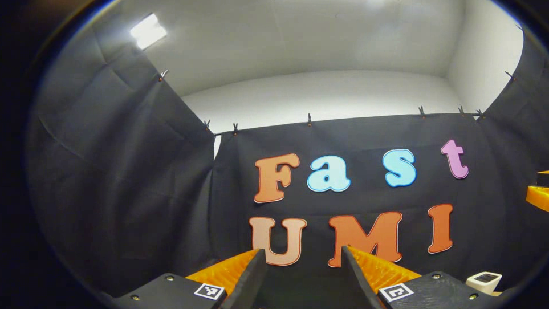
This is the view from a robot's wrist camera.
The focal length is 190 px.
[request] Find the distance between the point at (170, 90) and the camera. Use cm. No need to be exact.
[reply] ~78 centimetres
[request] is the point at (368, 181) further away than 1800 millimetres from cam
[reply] No
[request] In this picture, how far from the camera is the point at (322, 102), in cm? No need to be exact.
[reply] ~189 centimetres
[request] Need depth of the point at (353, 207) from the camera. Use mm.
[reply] ~795 millimetres
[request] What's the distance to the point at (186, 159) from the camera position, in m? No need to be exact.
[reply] ~0.89 metres
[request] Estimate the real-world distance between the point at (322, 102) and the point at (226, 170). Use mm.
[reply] ~1381 millimetres
